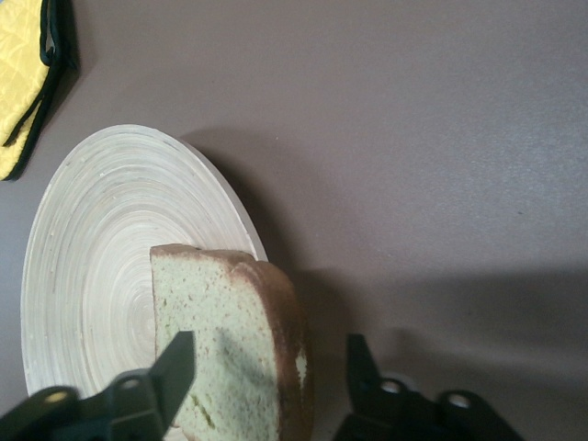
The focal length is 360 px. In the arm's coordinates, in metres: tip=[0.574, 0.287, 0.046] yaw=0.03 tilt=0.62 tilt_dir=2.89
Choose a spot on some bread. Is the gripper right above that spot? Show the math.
Bread: pixel (250, 394)
Going straight down, the gripper lands at: (272, 351)
Offset right in the picture ≈ -0.007 m
Offset up in the picture ≈ -0.019 m
Picture right, in the arm's axes = (cos(yaw), sin(yaw)) = (cos(0.03), sin(0.03)) = (1.000, 0.030)
Picture up, in the arm's axes = (-sin(yaw), cos(yaw)) = (-0.030, 1.000)
Move = offset right × picture right + offset up × picture up = -0.007 × (1.000, 0.030) + (-0.019) × (-0.030, 1.000) = (-0.006, -0.019) m
Goal = tip + move = (0.574, 0.287) + (-0.006, -0.019) = (0.568, 0.268) m
Length of the move = √((-0.006)² + (-0.019)²) = 0.01992 m
Lined up (within 0.02 m)? 0.01992 < 0.02, so yes
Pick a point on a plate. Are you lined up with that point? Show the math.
Plate: pixel (133, 190)
Going straight down, the gripper lands at: (272, 351)
Offset right in the picture ≈ -0.153 m
Offset up in the picture ≈ 0.090 m
Picture right, in the arm's axes = (cos(yaw), sin(yaw)) = (cos(0.03), sin(0.03)) = (1.000, 0.030)
Picture up, in the arm's axes = (-sin(yaw), cos(yaw)) = (-0.030, 1.000)
Move = offset right × picture right + offset up × picture up = -0.153 × (1.000, 0.030) + 0.090 × (-0.030, 1.000) = (-0.156, 0.085) m
Goal = tip + move = (0.574, 0.287) + (-0.156, 0.085) = (0.418, 0.372) m
Length of the move = √((-0.156)² + 0.085²) = 0.178 m
Lined up (within 0.02 m)? 0.178 ≥ 0.02, so no
